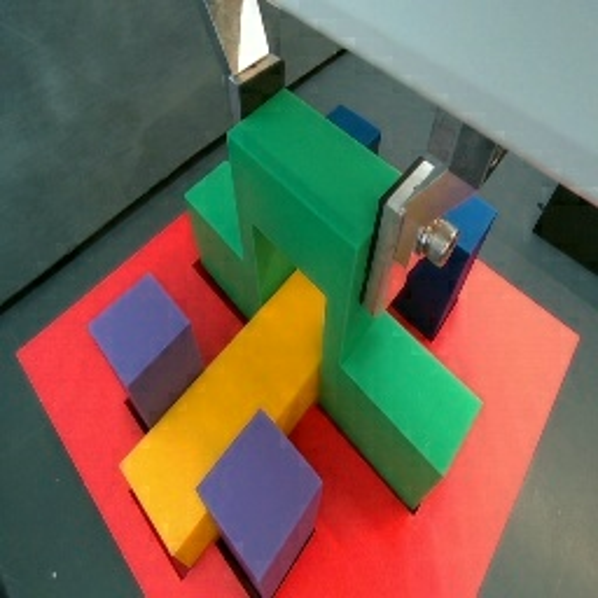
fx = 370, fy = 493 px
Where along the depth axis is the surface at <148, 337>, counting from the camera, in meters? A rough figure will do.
0.14 m
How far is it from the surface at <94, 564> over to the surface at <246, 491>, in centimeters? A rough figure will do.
14 cm
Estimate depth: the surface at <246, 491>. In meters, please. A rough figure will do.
0.12 m
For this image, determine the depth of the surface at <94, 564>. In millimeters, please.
203 mm
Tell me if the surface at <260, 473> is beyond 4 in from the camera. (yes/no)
Yes
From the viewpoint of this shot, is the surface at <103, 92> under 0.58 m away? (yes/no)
Yes
